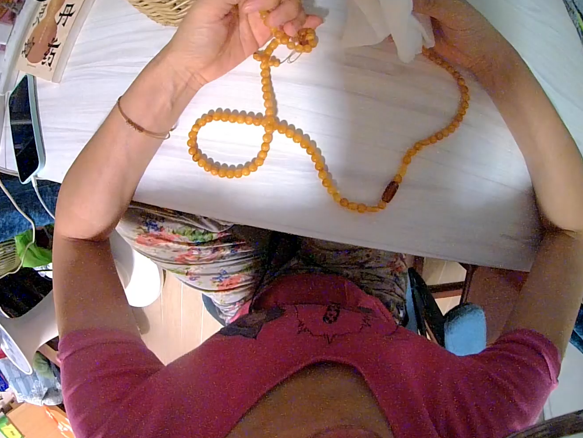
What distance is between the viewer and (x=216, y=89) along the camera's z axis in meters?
0.22

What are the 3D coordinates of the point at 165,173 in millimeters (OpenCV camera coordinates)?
(-119, -42, 236)

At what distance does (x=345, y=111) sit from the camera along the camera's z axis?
0.693ft

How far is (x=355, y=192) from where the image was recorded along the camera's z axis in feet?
0.73

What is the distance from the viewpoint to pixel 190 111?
0.22 m

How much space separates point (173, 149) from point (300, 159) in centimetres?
11.9

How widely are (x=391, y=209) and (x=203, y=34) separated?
0.20 metres

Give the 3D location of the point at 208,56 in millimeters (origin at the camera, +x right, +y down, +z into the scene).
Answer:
(-57, -115, 161)

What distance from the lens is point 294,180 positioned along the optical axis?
22.6 cm

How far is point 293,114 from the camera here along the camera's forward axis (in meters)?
0.22

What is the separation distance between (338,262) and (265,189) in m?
0.26

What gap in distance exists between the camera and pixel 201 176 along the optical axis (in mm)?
233

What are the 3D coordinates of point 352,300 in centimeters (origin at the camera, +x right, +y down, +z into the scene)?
(10.5, 13.7, 43.6)

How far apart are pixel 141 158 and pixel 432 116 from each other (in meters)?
0.26

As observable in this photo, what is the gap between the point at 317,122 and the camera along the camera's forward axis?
21.6 cm

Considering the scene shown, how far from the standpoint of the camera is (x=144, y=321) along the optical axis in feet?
4.26
